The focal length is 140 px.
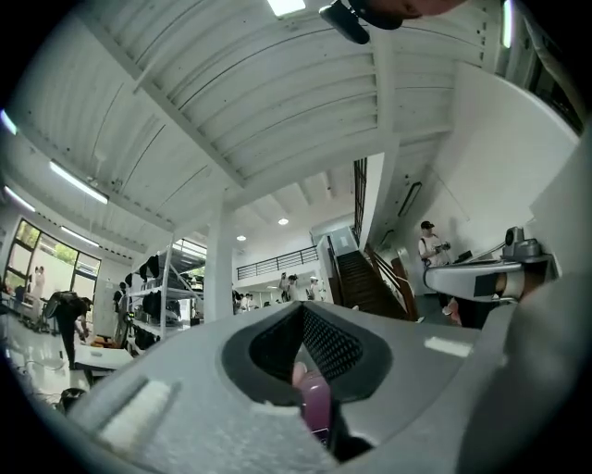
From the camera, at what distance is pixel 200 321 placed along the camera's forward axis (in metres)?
1.353

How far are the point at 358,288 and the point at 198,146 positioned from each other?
14.539 feet

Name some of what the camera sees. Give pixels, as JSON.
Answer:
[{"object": "person", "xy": [429, 245]}, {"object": "purple cooker", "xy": [315, 407]}]

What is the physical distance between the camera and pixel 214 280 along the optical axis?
4.286 feet

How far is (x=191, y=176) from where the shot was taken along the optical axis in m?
1.567

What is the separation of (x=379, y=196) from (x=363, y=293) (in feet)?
8.289

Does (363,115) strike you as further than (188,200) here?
No

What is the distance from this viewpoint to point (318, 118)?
125.3 cm

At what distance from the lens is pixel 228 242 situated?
165.7cm

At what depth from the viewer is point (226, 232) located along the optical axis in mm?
1681

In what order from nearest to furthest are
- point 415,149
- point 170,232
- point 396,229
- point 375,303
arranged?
point 415,149 → point 170,232 → point 375,303 → point 396,229

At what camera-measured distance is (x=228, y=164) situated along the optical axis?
155.5cm

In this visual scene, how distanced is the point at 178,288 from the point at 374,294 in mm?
3917

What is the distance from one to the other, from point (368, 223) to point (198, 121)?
391.2 cm

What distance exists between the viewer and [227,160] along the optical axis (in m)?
1.522

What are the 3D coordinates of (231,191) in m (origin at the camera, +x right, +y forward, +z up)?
(-0.952, 1.862, 0.598)

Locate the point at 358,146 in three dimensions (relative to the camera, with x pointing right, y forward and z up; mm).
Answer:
(699, 1382, 988)

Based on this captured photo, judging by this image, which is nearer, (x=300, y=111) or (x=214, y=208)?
(x=300, y=111)
